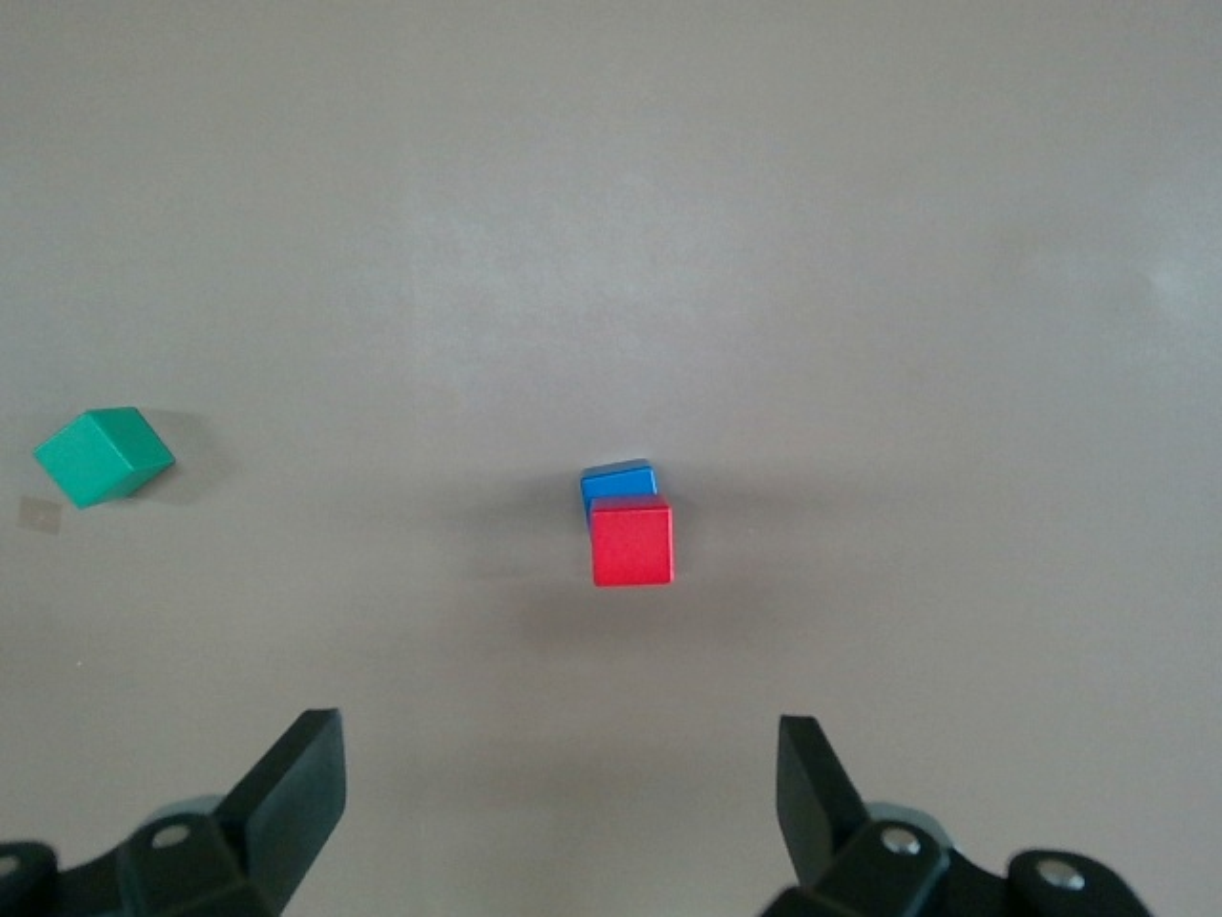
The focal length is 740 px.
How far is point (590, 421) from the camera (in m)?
0.54
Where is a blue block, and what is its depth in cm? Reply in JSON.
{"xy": [625, 478], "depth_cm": 49.9}
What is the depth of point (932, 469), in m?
0.55
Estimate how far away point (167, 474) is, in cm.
53.8
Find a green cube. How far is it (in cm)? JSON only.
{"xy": [107, 453], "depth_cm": 48.6}
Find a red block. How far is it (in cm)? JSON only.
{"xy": [631, 526], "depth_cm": 45.2}
